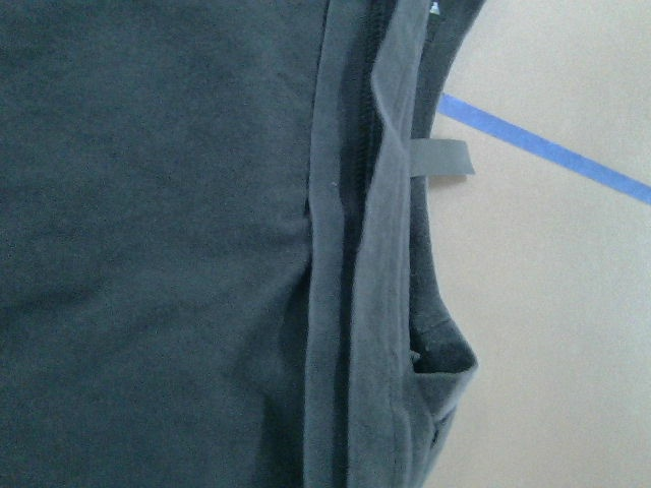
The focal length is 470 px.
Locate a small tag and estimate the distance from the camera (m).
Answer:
[442,159], 0.204 m

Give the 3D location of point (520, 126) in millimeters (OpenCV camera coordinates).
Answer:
(94, -57, 230)

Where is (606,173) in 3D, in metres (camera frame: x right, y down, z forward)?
(0.148, -0.037, 0.249)

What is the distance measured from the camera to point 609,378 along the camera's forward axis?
0.770ft

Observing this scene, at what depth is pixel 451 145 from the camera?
0.207 meters

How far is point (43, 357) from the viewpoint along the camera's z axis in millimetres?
141

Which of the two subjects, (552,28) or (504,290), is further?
(552,28)

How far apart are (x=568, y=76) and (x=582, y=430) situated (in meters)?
0.178

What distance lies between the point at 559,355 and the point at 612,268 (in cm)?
5.8

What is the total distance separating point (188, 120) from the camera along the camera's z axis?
0.165 meters

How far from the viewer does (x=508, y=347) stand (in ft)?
0.697

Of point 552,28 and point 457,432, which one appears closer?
point 457,432

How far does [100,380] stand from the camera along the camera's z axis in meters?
0.146

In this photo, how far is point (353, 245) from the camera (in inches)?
7.10

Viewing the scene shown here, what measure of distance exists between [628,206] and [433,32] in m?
0.144

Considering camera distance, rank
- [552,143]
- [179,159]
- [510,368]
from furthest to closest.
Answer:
1. [552,143]
2. [510,368]
3. [179,159]

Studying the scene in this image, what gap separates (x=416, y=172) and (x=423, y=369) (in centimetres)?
8.0

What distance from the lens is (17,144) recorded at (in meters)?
0.145
